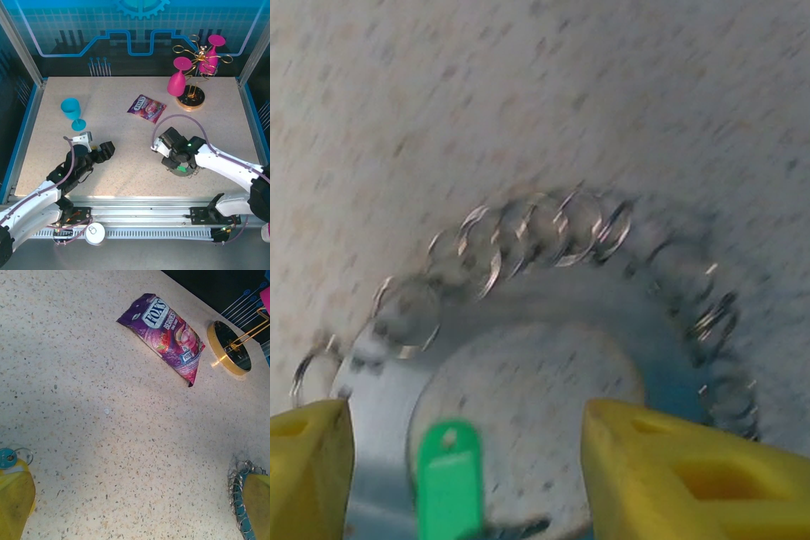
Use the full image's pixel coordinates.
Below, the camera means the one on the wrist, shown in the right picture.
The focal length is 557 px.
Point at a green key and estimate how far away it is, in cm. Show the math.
Location: (446, 485)
Endpoints: (418, 487), (481, 487)
Size in the image = 481 − 418 = 63 px
Real size ≈ 2.2 cm
Depth = focal length × real size / size in the image = 557 × 2.2 / 63 = 19.5 cm
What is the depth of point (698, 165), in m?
0.190
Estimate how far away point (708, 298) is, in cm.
19.9
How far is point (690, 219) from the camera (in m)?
0.192
